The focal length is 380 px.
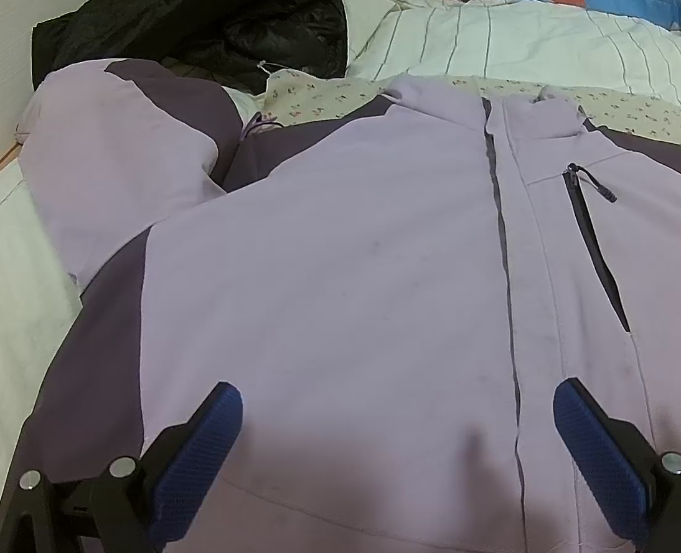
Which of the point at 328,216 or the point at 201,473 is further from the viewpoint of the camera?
the point at 328,216

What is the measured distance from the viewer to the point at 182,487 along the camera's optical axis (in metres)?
0.074

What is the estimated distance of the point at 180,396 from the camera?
0.543 ft

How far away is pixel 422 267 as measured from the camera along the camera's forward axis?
0.206 meters

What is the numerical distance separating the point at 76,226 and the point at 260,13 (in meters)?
0.456

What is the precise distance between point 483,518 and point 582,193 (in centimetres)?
22.3

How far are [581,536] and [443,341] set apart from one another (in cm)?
11.4

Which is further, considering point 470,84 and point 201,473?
point 470,84

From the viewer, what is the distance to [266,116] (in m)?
0.433

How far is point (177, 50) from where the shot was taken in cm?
44.4

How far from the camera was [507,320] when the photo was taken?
183 mm

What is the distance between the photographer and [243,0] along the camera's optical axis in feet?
1.441

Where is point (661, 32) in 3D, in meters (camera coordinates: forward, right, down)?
(0.450, 0.623, -0.510)

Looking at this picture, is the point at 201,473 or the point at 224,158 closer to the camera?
the point at 201,473

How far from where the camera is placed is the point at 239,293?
7.61 inches

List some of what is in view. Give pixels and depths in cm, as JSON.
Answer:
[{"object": "black garment", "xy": [197, 6], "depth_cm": 39.6}, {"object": "lilac jacket", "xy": [396, 298], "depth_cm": 19.6}]

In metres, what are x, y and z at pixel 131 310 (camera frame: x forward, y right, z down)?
(0.183, -0.112, 0.018)

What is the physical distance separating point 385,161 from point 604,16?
745 millimetres
